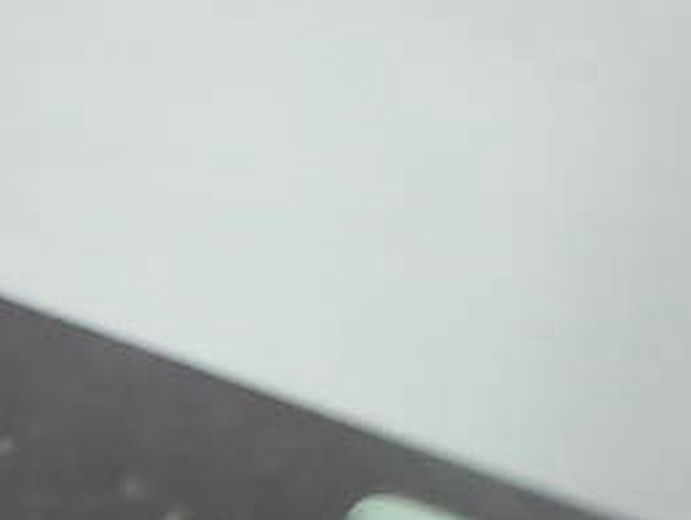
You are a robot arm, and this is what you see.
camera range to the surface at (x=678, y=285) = 79 centimeters
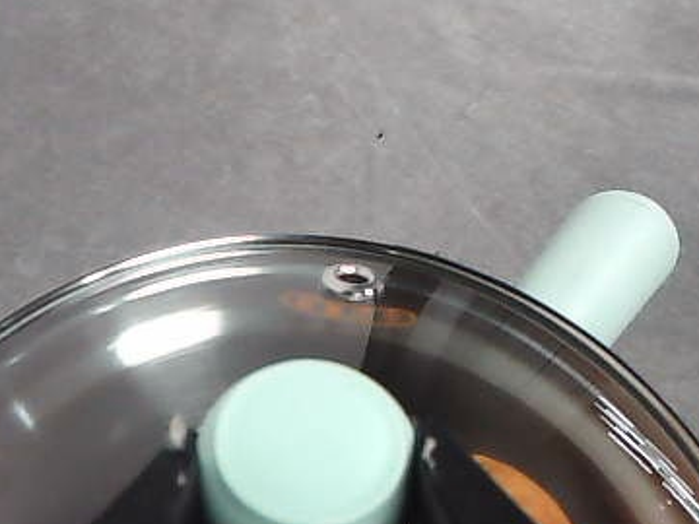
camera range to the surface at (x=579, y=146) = 47 centimeters
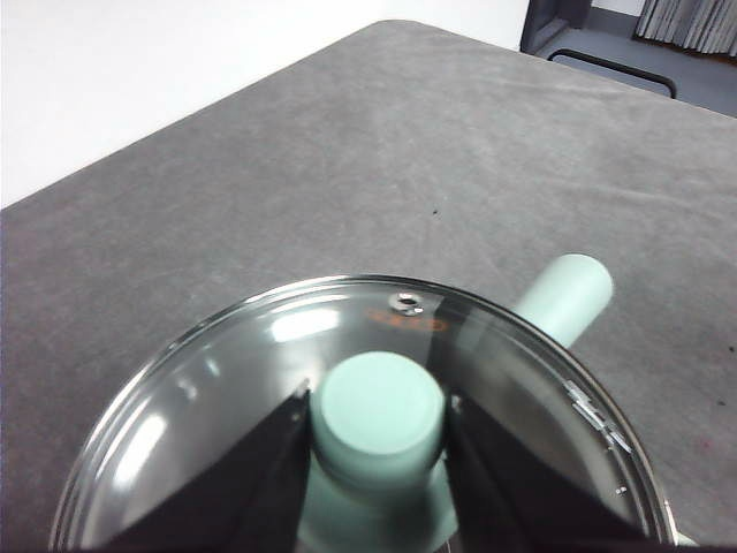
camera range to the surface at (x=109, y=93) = 47 centimeters
